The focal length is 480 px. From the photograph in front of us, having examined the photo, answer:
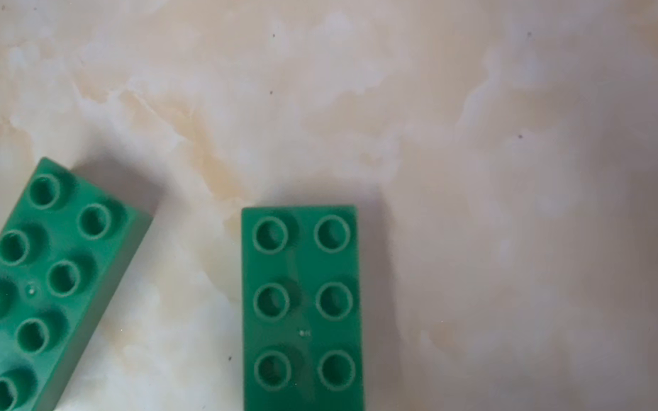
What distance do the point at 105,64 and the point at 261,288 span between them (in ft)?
0.291

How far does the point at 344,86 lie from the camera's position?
160 millimetres

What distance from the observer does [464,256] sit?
0.157 meters

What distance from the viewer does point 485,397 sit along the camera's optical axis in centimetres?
15.1

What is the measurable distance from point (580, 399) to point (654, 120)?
85mm

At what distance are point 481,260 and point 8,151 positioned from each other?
0.154 metres

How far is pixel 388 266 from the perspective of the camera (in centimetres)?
15.3

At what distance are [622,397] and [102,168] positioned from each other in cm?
17.2

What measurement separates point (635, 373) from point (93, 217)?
0.165 metres

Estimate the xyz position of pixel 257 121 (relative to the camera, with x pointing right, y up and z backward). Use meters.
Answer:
(-0.024, 0.025, -0.154)

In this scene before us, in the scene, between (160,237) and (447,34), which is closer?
(160,237)

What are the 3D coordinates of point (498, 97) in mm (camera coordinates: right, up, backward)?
(52, 32, -166)

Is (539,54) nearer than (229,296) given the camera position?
No

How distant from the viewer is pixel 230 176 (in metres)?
0.150

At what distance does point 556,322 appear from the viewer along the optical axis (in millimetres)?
158

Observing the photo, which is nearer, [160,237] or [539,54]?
[160,237]

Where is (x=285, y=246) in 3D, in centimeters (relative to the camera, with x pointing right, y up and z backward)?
(-1.3, -1.0, -12.7)

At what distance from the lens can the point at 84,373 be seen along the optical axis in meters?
0.135

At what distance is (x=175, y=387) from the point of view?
13.8 cm

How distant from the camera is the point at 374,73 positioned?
162 mm

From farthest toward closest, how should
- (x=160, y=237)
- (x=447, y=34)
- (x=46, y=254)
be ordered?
(x=447, y=34) → (x=160, y=237) → (x=46, y=254)

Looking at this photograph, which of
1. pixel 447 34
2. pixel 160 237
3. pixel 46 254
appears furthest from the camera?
pixel 447 34
